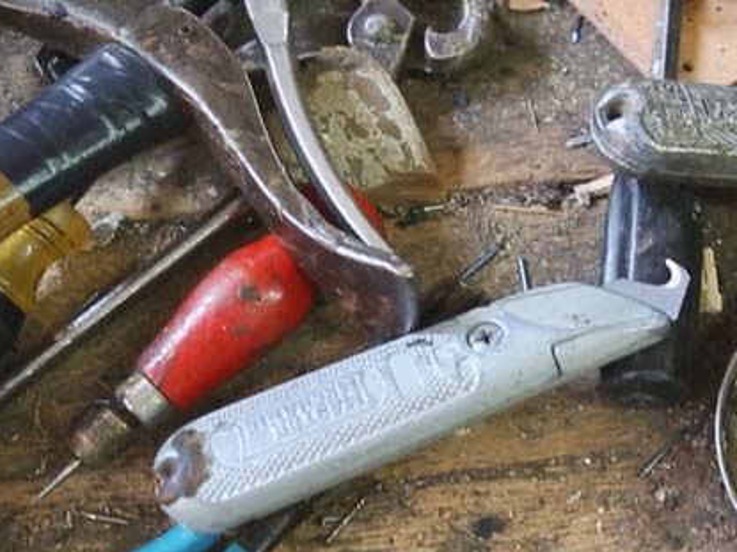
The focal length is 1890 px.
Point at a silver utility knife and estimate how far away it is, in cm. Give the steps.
Pixel: (404, 396)
Opposite edges: (158, 497), (686, 284)
Size in the image = √((686 − 158)² + (497 − 284)²) = 569 px
Physical size ≈ 15.0 cm
Distance from the camera = focal length × physical size ÷ size in the image = 1890 × 15.0 ÷ 569 = 49.8 cm
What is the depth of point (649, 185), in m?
0.54
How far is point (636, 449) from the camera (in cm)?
53.6
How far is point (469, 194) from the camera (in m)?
0.57
